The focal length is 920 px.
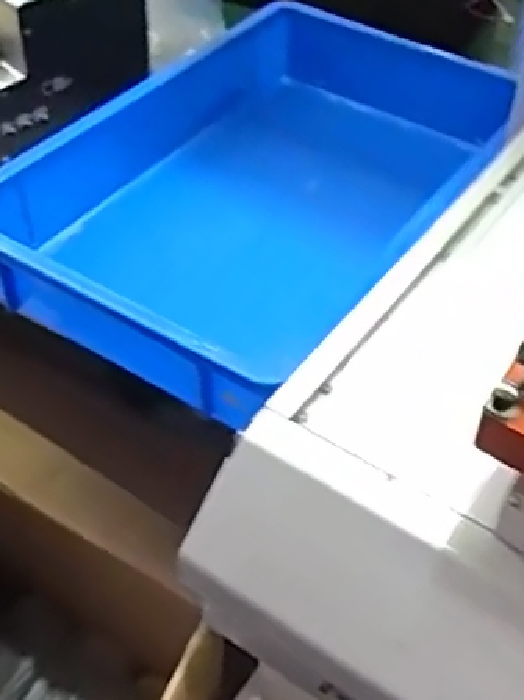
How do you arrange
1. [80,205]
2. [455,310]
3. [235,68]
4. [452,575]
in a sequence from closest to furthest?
[452,575], [455,310], [80,205], [235,68]

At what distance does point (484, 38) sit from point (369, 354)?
0.744 metres

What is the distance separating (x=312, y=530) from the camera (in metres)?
0.392

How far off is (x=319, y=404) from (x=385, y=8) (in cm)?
77.8

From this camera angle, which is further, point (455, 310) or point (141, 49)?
point (141, 49)

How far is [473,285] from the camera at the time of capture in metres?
0.490

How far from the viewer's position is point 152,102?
0.773 m

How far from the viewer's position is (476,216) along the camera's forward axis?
518mm

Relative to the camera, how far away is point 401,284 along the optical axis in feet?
1.576

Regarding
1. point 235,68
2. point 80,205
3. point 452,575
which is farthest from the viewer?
point 235,68

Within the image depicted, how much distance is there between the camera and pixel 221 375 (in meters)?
0.571

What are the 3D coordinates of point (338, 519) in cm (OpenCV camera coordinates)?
(3.2, 7.0, 39.0)

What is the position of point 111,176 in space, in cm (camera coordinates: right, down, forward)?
(-12.7, -14.8, 77.1)

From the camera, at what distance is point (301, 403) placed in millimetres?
423

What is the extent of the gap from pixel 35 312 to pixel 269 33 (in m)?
0.367

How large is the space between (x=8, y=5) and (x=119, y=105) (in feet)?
0.601

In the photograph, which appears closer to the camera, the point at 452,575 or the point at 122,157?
the point at 452,575

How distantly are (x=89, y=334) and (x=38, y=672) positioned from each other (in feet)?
0.912

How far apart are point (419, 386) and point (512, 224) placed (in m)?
0.131

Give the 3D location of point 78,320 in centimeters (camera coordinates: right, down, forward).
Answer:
(-13.6, -2.3, 68.6)

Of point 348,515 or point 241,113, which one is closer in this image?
point 348,515

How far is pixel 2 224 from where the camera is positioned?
0.681 m

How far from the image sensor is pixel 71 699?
2.432 ft
